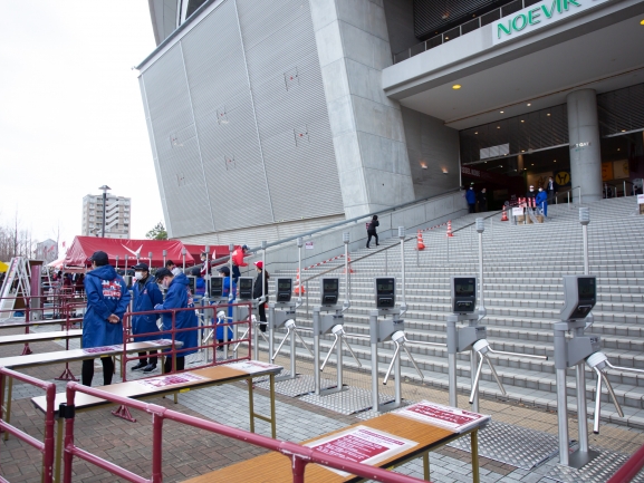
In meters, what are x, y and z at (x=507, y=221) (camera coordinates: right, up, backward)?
(8.28, 0.90, -20.44)

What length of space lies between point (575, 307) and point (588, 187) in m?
19.5

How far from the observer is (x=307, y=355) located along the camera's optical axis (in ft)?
32.3

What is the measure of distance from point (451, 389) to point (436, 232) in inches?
606

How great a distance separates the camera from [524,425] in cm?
533

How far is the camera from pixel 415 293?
12.0m

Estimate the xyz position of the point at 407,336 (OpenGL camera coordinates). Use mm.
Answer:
(1748, -1925, -9333)

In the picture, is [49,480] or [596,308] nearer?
[49,480]

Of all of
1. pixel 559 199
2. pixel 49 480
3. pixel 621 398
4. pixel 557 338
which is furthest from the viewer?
pixel 559 199

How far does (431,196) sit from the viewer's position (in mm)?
23606

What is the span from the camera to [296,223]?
23924 mm

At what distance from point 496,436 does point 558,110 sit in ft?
75.8

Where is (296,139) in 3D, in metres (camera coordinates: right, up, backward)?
(-1.25, 4.99, -22.69)

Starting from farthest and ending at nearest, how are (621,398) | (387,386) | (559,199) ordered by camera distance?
1. (559,199)
2. (387,386)
3. (621,398)

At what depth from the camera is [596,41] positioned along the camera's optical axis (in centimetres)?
1676

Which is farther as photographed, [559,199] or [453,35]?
[559,199]

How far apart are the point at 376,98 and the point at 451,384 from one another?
1825 cm

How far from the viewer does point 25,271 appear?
792 inches

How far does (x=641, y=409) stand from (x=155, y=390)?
5602 mm

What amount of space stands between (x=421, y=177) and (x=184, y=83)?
618 inches

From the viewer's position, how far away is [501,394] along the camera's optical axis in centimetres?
630

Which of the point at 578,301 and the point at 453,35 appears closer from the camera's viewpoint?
the point at 578,301

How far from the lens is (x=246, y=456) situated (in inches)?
187
